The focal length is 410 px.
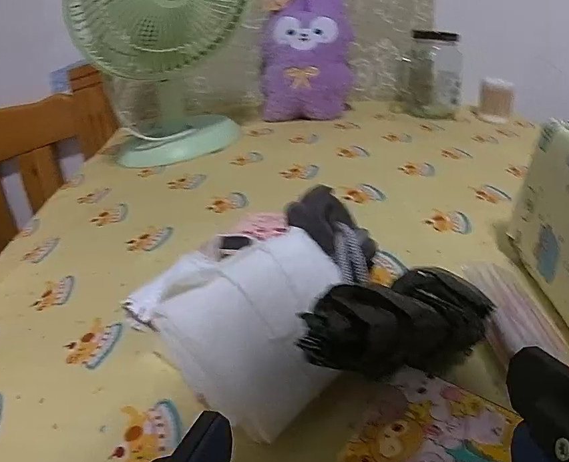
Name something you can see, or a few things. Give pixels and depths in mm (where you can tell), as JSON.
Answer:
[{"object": "folded white cloth", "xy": [258, 320], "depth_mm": 165}, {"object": "green fan", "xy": [157, 20], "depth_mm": 379}, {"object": "glass jar", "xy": [435, 73]}, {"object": "grey cloth", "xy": [331, 227], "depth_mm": 216}, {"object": "purple plush", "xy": [304, 60], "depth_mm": 570}, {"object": "cartoon-printed tissue pack", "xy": [431, 454], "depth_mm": 113}]

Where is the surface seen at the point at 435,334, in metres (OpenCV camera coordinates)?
(0.055, 0.038, 0.141)

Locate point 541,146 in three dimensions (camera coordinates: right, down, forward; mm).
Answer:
(147, -57, 206)

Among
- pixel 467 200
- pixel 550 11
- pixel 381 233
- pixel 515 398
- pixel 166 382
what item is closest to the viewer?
pixel 515 398

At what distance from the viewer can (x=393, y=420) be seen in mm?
130

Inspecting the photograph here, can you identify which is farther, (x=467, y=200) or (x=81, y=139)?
(x=81, y=139)

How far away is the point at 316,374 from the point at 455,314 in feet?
0.204

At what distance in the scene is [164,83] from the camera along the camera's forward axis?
19.75 inches

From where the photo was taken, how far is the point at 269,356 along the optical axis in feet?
0.518

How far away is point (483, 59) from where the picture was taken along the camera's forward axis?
2.159 feet

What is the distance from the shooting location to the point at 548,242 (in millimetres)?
202

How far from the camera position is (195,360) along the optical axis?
0.151 metres

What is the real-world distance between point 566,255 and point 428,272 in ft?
0.265

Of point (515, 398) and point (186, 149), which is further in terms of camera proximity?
point (186, 149)

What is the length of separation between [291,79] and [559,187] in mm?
460

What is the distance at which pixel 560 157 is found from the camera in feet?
0.610

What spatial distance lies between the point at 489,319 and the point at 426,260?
8.8 centimetres

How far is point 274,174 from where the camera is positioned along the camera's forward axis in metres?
0.416
